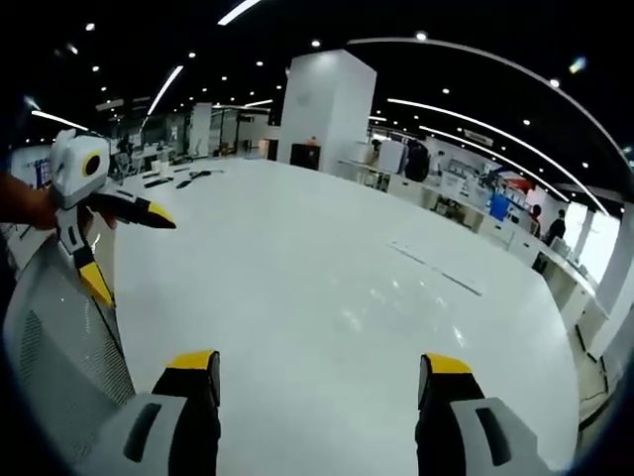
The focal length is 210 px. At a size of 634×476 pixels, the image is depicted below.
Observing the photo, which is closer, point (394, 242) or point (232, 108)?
point (394, 242)

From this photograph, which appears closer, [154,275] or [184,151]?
[154,275]

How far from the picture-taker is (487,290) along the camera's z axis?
0.417m

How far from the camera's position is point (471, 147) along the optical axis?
425.1cm

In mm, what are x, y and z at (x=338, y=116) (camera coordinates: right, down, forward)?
(257, -1749, 2223)

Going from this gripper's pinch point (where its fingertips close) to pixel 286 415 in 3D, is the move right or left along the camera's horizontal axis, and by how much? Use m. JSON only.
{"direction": "left", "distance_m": 0.042}

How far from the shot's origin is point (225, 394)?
16.8 centimetres

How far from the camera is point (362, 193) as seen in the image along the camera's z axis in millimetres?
1004

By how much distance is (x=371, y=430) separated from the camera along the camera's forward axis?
15.4cm

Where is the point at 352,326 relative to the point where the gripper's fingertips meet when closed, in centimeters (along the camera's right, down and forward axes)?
(3.7, 4.7, 15.5)

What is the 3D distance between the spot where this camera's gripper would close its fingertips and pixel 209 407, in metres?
0.091

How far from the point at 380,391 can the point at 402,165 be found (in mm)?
2424

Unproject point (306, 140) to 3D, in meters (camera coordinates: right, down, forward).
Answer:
(-0.151, -1.525, 2.493)

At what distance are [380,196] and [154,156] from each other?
470.6cm

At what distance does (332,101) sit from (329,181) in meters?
1.752

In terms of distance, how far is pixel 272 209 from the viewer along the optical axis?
62.8cm

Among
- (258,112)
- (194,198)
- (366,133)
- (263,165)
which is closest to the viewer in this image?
(194,198)

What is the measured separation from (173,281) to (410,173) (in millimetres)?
2412

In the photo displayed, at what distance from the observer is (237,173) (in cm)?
106.5

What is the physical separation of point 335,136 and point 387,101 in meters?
3.316

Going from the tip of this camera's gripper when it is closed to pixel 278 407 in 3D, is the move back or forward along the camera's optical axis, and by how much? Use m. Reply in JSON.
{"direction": "forward", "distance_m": 0.042}

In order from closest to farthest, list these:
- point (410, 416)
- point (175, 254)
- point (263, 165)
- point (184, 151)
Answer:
point (410, 416), point (175, 254), point (263, 165), point (184, 151)

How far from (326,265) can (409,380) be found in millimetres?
261

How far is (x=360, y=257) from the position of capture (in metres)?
0.454

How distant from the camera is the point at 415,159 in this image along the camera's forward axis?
201.6 centimetres

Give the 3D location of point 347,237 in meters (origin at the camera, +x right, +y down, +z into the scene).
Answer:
(0.075, -0.044, 0.534)

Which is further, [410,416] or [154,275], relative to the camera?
[154,275]
